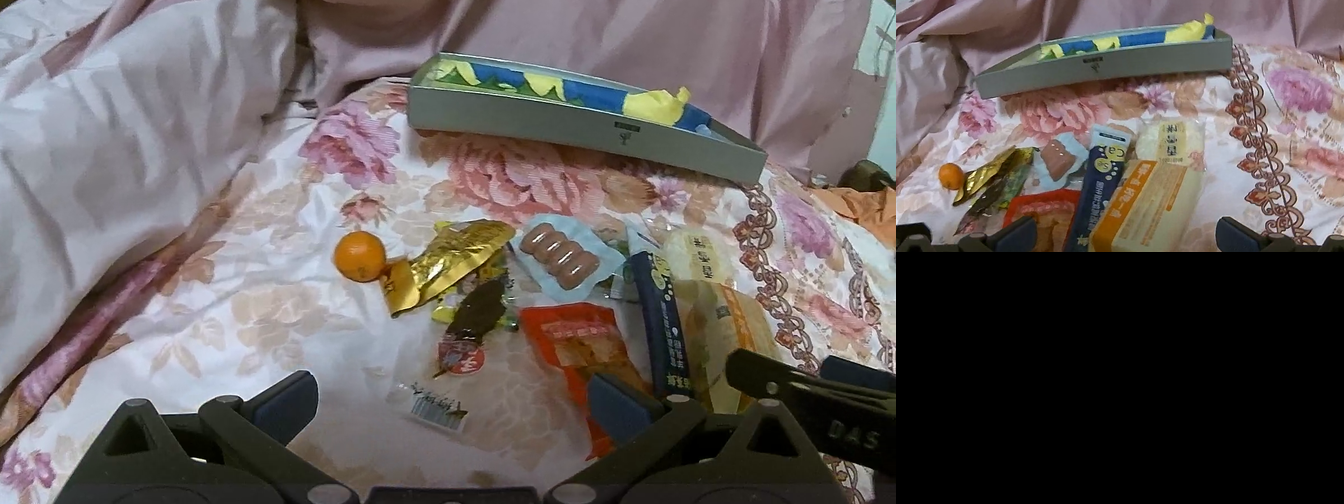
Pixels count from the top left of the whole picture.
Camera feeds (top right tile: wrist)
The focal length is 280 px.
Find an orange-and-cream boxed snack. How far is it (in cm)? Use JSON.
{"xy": [1146, 225], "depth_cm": 17.3}
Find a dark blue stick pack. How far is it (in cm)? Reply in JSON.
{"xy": [1099, 191], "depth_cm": 25.0}
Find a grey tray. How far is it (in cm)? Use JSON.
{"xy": [1108, 69], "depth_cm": 32.1}
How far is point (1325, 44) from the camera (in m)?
0.54
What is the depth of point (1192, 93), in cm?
33.4
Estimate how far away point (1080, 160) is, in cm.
30.0
